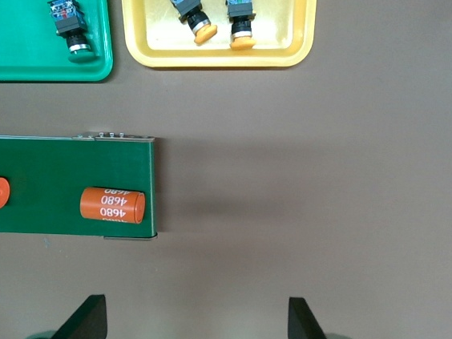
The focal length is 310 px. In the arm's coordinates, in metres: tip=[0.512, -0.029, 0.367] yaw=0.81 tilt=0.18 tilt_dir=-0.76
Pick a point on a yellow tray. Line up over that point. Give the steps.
Yellow tray: at (159, 42)
Spot straight below the gripper: (211, 163)
Error right in the image ≈ -0.075 m
Error up in the image ≈ 0.186 m
Image right, in the arm's axes = (cos(yaw), sin(yaw)) = (cos(0.81), sin(0.81)) = (0.689, 0.724)
Image up, in the arm's axes = (-sin(yaw), cos(yaw)) = (-0.724, 0.689)
Move = error right × image right + error up × image up = -0.075 × (0.689, 0.724) + 0.186 × (-0.724, 0.689) = (-0.186, 0.074) m
Target = tip + move = (0.512, -0.029) + (-0.186, 0.074) = (0.326, 0.045) m
Distance to move = √((-0.186)² + 0.074²) = 0.200 m
Lined up to begin with (within 0.02 m)? 0.200 ≥ 0.02, so no
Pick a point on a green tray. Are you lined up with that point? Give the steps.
Green tray: at (48, 171)
Spot straight below the gripper: (211, 163)
Error right in the image ≈ -0.238 m
Error up in the image ≈ 0.006 m (as if seen from straight overhead; perspective puts the point's pixel below the landing spot)
Image right, in the arm's axes = (cos(yaw), sin(yaw)) = (cos(0.81), sin(0.81)) = (0.689, 0.724)
Image up, in the arm's axes = (-sin(yaw), cos(yaw)) = (-0.724, 0.689)
Move = error right × image right + error up × image up = -0.238 × (0.689, 0.724) + 0.006 × (-0.724, 0.689) = (-0.168, -0.168) m
Target = tip + move = (0.512, -0.029) + (-0.168, -0.168) = (0.344, -0.197) m
Distance to move = √((-0.168)² + (-0.168)²) = 0.238 m
Lined up (within 0.02 m)? 0.238 ≥ 0.02, so no
